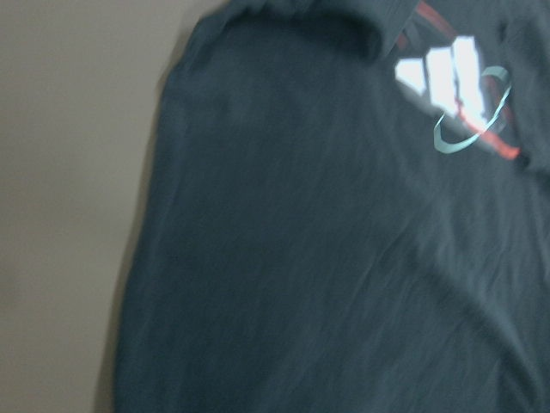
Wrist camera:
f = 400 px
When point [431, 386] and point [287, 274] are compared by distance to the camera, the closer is point [287, 274].
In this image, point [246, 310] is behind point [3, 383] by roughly 7 centimeters.
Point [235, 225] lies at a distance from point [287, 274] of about 5 centimeters.
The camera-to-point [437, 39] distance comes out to 40 centimeters.
